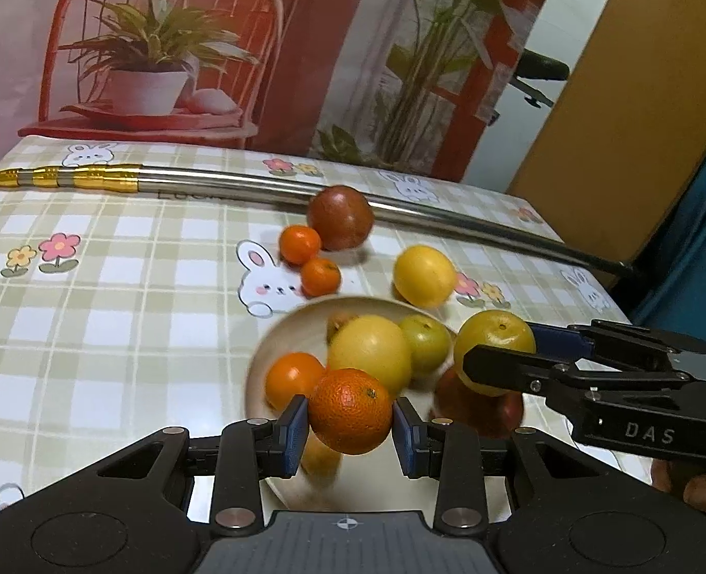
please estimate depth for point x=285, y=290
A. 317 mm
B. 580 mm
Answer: A
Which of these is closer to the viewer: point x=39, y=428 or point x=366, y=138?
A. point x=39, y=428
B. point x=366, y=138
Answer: A
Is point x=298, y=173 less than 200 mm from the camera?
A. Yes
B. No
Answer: B
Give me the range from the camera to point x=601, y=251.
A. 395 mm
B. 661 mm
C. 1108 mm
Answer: B
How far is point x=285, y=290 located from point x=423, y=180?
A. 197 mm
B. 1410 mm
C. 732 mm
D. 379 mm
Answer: D
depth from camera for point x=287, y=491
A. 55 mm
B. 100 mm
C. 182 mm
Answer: C
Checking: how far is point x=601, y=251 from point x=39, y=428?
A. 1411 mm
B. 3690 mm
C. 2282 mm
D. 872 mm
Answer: D
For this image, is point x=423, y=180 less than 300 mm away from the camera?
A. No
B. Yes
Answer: A
